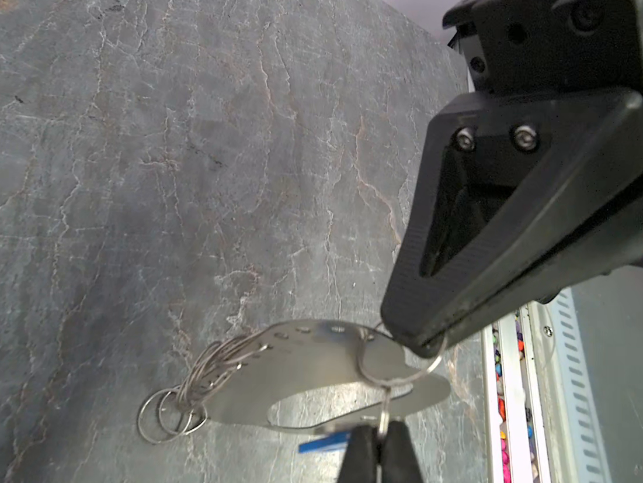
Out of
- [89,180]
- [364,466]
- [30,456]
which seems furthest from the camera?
[89,180]

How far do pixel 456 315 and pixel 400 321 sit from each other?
14 millimetres

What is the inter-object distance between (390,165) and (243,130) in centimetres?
13.8

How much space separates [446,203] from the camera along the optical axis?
12.2 centimetres

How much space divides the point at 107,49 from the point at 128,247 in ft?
0.481

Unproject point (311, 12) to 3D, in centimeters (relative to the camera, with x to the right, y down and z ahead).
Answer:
(-0.8, -23.3, 42.5)

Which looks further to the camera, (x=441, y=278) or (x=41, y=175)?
(x=41, y=175)

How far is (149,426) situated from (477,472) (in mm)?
210

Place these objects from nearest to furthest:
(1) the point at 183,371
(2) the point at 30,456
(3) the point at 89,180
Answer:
1. (2) the point at 30,456
2. (1) the point at 183,371
3. (3) the point at 89,180

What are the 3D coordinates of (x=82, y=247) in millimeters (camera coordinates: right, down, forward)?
(-128, 3, 234)

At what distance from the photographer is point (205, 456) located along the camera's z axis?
0.698 ft

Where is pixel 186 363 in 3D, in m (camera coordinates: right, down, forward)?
(-0.071, 0.061, 0.228)

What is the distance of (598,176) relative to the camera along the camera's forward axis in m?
0.089

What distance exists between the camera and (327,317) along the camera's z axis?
27.3 centimetres

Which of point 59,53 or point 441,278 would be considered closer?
point 441,278

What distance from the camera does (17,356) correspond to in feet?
0.666

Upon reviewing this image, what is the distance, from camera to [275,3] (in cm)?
40.5

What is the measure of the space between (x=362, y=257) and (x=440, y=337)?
0.695 ft

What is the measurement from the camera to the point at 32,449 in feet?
0.628

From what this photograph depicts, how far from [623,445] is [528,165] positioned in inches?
14.45

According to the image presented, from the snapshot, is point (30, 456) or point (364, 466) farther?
point (30, 456)

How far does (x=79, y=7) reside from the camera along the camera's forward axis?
0.304 m

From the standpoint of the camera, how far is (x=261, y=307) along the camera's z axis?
0.258 meters
